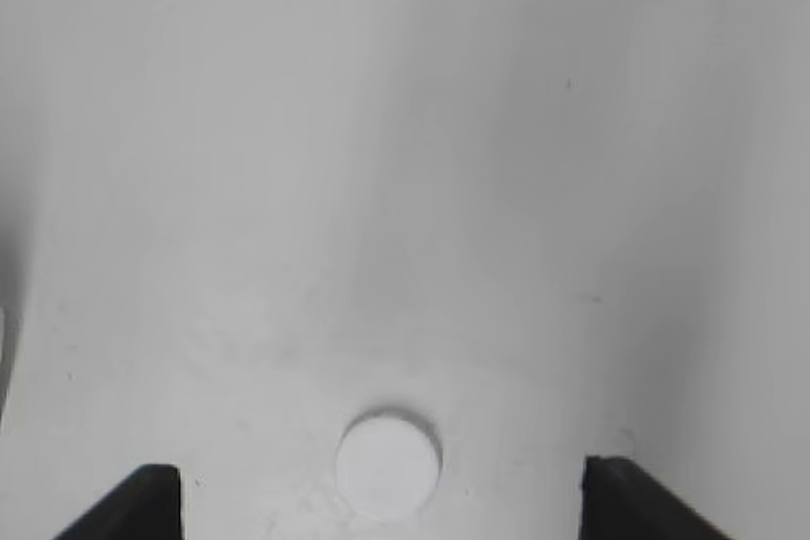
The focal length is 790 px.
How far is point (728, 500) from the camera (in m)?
0.290
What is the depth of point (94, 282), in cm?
30.2
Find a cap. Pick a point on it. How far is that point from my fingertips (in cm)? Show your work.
Where the fingertips would meet: pixel (382, 520), depth ~ 12.1 cm
Cap: pixel (379, 498), depth ~ 29.6 cm
Ahead = object depth - fingertip depth = 29.6 - 12.1 = 17.5 cm
Right of the fingertips ~ -0.3 cm
Down from the fingertips ~ 2.9 cm
Straight-line distance = sqrt(ahead**2 + right**2 + down**2) = sqrt(17.5**2 + (-0.3)**2 + 2.9**2) = 17.7 cm
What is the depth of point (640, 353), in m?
0.289
